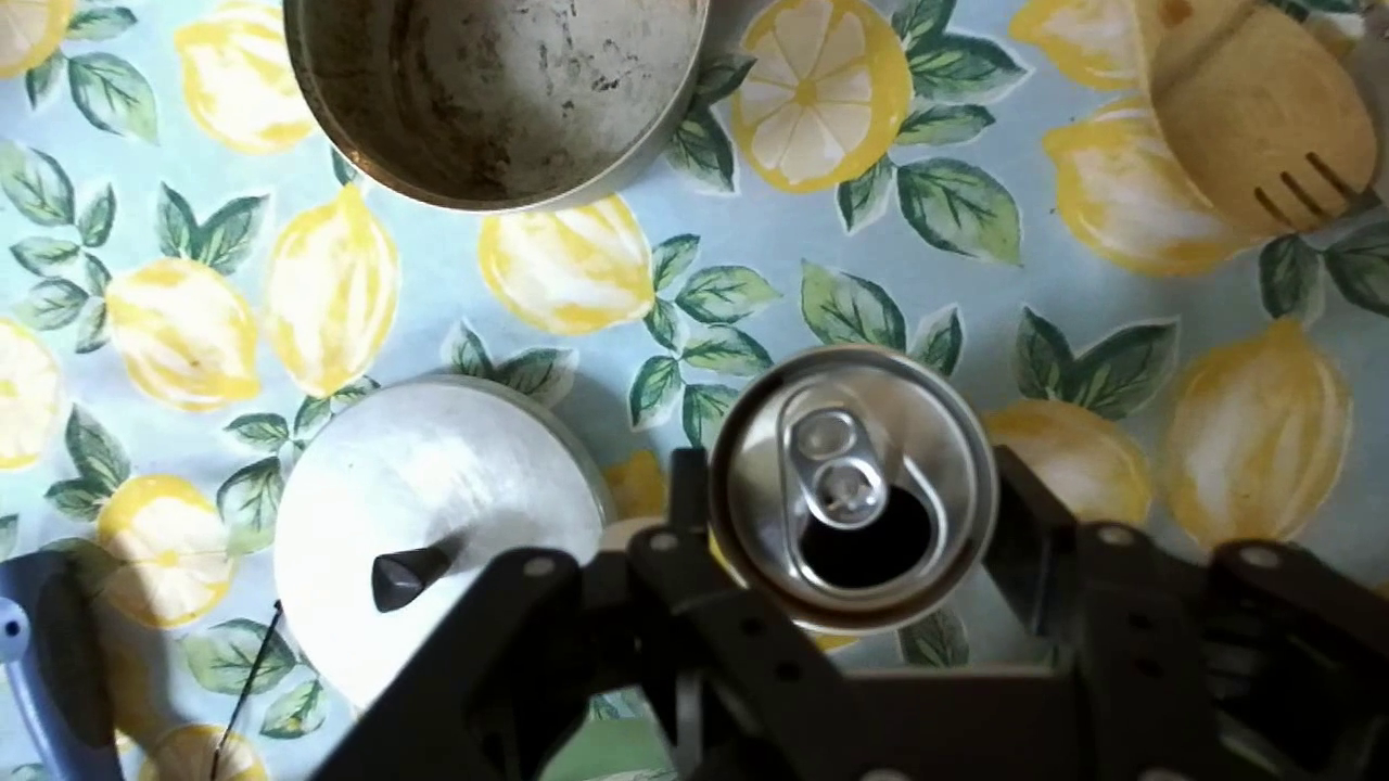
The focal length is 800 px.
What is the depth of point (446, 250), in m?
0.348
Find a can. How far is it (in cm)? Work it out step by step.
Position in the image: (851, 462)
Edge pixels: (735, 403), (969, 571)
Size in the image = √((969 − 735)² + (571 − 403)²) = 288 px
Actual size ≈ 5.2 cm
Distance = focal length × actual size / size in the image = 800 × 5.2 / 288 = 14.4 cm
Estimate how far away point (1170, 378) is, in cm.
30.6
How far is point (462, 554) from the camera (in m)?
0.326
